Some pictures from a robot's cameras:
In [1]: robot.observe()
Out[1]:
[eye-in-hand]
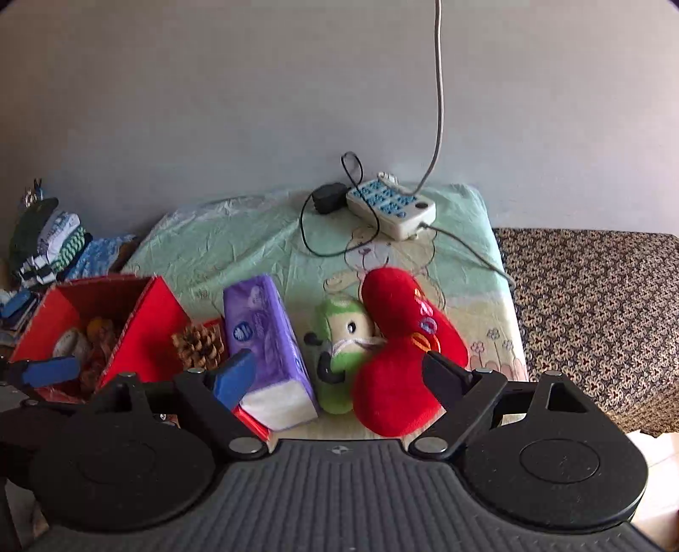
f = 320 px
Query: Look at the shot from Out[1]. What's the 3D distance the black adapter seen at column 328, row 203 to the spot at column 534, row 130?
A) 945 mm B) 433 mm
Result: B
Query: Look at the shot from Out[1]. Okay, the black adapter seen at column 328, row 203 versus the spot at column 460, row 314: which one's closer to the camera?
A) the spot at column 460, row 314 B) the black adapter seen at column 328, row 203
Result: A
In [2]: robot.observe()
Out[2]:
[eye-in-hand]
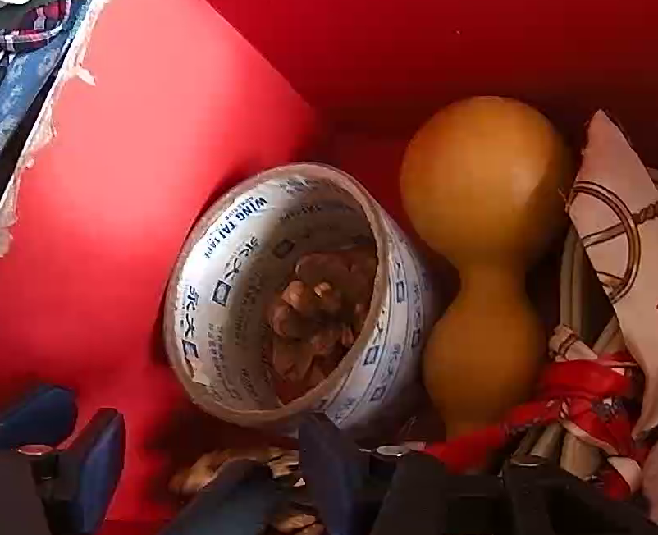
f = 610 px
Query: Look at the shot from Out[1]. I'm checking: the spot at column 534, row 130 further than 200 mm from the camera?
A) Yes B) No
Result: A
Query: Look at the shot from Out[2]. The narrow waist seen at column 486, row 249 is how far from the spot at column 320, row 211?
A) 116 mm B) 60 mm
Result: B
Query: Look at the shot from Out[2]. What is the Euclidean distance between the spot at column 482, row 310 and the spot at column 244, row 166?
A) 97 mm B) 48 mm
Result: A
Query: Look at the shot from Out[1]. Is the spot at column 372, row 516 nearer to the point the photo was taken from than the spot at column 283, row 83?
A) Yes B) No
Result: A
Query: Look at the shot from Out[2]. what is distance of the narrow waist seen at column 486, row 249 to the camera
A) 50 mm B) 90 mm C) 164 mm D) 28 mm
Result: C
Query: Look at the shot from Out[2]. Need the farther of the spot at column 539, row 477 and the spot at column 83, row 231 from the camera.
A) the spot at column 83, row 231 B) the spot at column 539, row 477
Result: A
